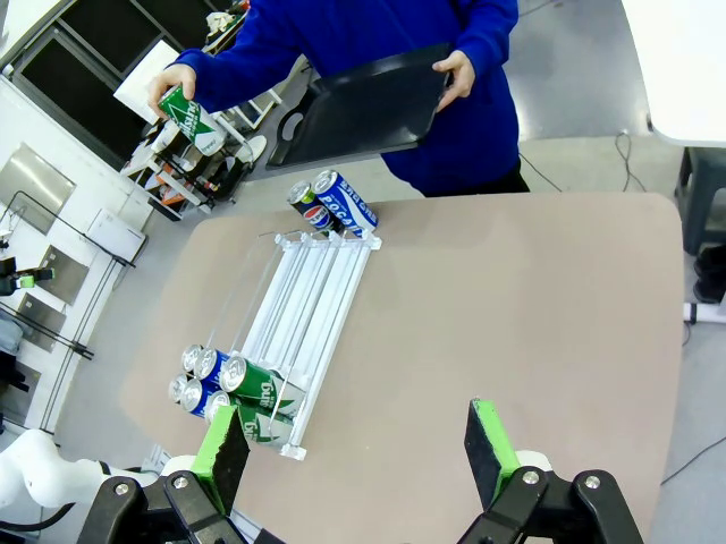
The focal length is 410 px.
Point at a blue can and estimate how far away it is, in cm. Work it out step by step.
Location: (334, 192)
Opposite edges: (319, 175), (370, 231)
Size in the image = sqrt((370 - 319)^2 + (231 - 175)^2) = 76 px
Actual size: about 13.2 cm
Distance from the camera = focal length * actual size / size in the image = 410 * 13.2 / 76 = 71.2 cm
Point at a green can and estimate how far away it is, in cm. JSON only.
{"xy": [243, 379], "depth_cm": 51.4}
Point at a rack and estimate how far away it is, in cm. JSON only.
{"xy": [296, 328], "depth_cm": 70.4}
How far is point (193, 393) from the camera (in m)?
0.55
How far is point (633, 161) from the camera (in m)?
1.48
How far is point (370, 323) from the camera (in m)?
0.63
